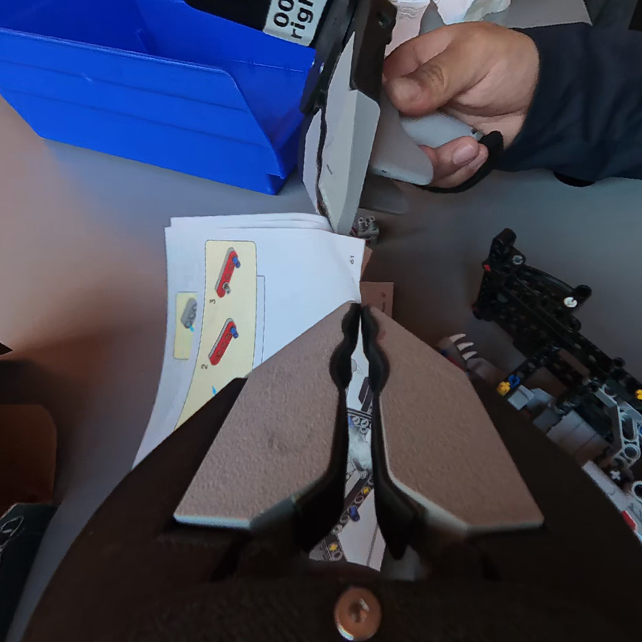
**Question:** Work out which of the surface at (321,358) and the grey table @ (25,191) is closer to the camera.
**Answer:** The surface at (321,358).

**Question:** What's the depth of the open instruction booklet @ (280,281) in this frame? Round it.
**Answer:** Roughly 20 centimetres.

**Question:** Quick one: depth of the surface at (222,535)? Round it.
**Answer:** Roughly 6 centimetres.

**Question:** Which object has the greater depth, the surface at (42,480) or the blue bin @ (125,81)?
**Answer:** The blue bin @ (125,81).

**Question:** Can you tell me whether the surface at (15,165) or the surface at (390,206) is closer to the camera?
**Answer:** The surface at (390,206).

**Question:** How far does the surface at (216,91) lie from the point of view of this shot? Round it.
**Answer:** Roughly 27 centimetres.

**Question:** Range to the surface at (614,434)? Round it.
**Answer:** Roughly 17 centimetres.

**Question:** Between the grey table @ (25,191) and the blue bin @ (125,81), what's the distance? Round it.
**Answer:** Roughly 16 centimetres.

